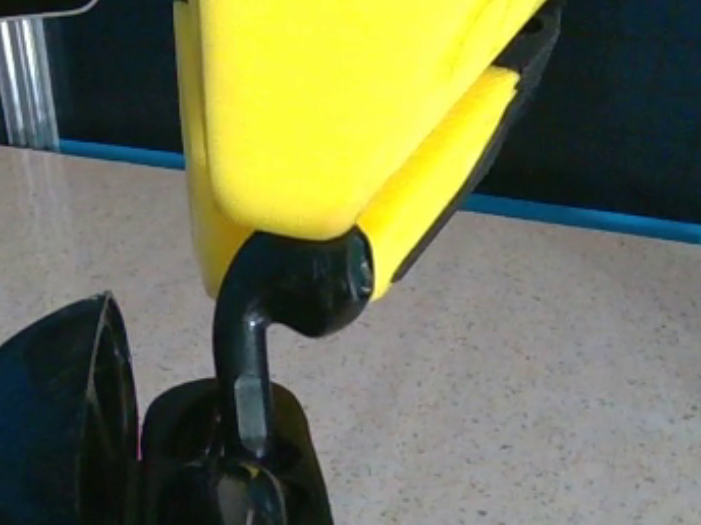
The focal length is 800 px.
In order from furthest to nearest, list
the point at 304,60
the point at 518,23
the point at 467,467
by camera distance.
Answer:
the point at 467,467 > the point at 518,23 > the point at 304,60

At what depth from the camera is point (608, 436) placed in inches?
16.21

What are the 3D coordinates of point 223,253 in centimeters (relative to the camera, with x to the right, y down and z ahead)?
(-1.6, -0.1, 10.0)

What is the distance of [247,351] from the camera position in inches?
3.37

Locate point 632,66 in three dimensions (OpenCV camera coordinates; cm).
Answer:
(20.9, -14.6, 64.9)

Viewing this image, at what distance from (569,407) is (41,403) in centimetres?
39.8

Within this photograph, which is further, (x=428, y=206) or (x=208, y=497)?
(x=428, y=206)

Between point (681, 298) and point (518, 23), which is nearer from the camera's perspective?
point (518, 23)

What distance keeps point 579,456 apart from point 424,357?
0.352 ft

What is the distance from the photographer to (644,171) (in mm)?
675

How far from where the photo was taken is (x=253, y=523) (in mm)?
67

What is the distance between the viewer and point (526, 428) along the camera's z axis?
0.415 m

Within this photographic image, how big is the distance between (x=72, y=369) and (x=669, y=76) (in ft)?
2.121

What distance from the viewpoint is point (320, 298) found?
86mm

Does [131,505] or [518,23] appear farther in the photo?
[518,23]

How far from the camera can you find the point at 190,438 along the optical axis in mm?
87

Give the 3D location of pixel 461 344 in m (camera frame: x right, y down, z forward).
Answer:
(0.065, 0.050, 0.483)

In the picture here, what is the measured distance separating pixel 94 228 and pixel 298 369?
0.828 feet

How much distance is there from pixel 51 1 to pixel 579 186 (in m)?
0.594

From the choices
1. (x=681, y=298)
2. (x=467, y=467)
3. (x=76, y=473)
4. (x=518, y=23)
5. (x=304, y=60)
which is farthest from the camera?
(x=681, y=298)

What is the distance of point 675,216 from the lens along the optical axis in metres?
0.682

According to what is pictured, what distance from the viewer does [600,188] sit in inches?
27.24

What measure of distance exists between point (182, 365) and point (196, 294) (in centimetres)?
8.5
